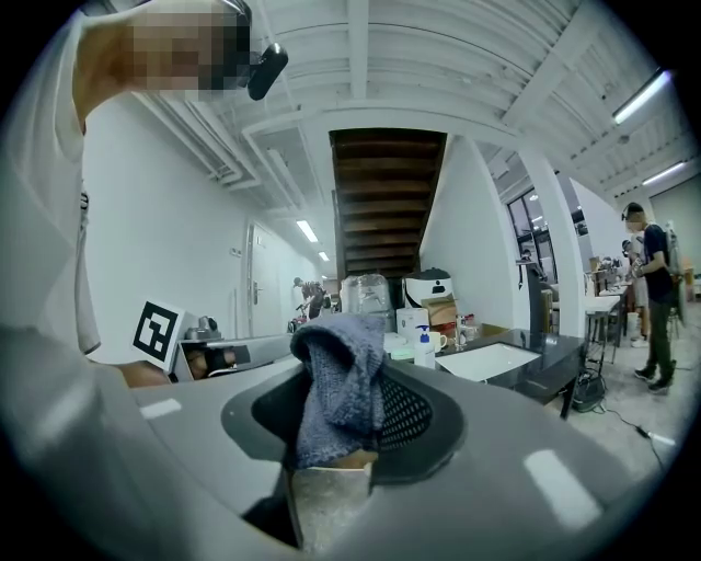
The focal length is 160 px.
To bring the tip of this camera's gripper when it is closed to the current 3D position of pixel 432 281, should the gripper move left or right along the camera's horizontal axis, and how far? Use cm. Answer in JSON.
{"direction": "right", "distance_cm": 91.7}

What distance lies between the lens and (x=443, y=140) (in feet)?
4.32

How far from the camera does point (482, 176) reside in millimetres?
1120

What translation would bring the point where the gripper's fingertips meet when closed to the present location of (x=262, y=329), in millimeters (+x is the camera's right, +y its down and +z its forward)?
(-1269, 725, 2130)

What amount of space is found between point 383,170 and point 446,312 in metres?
1.65

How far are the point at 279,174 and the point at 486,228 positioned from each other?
7.580 ft

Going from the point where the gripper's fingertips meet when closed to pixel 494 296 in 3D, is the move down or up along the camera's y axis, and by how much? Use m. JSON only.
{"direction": "down", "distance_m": 0.118}

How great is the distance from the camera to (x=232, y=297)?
1.74m

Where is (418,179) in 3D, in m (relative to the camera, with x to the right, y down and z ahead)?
(0.879, -1.218, 1.797)

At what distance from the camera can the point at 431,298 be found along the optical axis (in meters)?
1.64

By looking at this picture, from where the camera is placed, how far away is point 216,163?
126.4 centimetres

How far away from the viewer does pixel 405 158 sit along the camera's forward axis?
1.60 metres

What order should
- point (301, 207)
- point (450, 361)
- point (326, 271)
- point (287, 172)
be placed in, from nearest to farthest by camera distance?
point (450, 361)
point (287, 172)
point (301, 207)
point (326, 271)

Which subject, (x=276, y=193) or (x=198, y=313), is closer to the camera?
(x=198, y=313)

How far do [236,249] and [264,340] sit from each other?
7.210 feet

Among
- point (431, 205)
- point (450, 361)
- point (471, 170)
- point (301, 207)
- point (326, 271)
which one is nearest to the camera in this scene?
point (450, 361)

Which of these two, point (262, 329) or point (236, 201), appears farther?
point (262, 329)

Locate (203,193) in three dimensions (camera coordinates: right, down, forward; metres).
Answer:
(-1.504, -0.866, 1.276)

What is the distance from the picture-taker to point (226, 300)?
163.2cm

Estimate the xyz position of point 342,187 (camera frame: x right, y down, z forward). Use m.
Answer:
(-0.073, -1.059, 1.829)

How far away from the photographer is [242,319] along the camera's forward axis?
6.103ft

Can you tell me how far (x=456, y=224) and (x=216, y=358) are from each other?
83.79 inches

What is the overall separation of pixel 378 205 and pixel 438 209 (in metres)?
0.81

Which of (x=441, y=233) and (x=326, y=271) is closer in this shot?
(x=441, y=233)

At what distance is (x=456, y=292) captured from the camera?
1.73m

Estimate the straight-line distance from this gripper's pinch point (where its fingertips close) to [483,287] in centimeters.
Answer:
174.5

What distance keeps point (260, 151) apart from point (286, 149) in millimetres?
401
